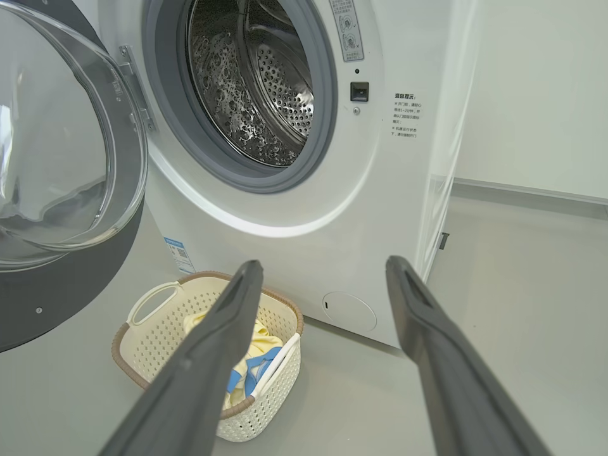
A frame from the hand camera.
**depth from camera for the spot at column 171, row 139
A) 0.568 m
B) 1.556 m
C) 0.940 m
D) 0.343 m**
A

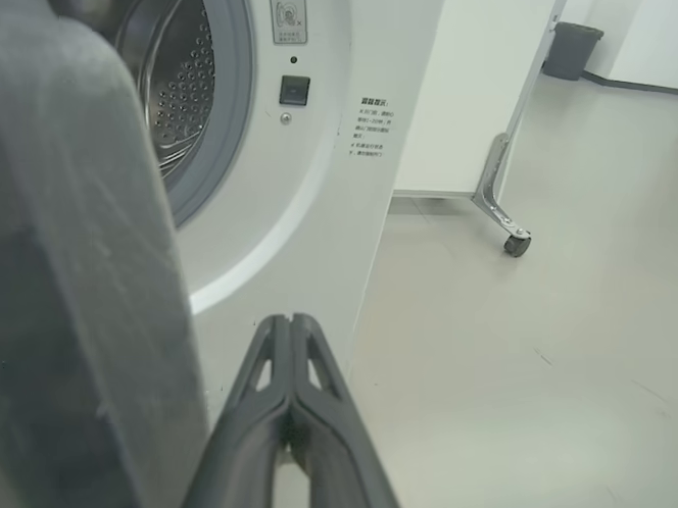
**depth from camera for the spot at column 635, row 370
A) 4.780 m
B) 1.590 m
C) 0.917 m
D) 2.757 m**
C

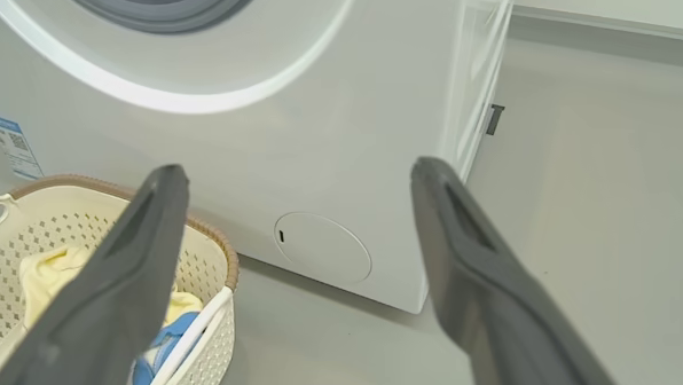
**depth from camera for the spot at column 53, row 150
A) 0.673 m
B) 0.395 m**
A

